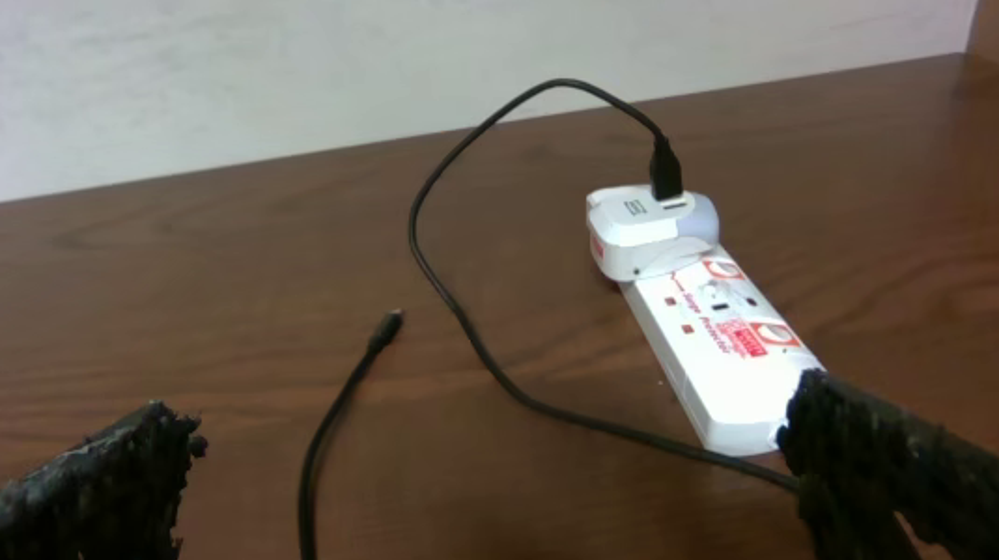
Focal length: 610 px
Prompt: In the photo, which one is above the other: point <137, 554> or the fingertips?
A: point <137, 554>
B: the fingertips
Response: B

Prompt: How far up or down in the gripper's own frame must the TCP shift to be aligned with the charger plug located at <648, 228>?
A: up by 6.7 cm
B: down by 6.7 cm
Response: B

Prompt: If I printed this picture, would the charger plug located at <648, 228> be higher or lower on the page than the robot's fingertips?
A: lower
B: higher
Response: B

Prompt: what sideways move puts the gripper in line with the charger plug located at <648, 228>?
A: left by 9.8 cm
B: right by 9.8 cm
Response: B

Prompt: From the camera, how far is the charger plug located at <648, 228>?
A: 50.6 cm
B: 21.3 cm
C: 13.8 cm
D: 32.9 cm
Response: D

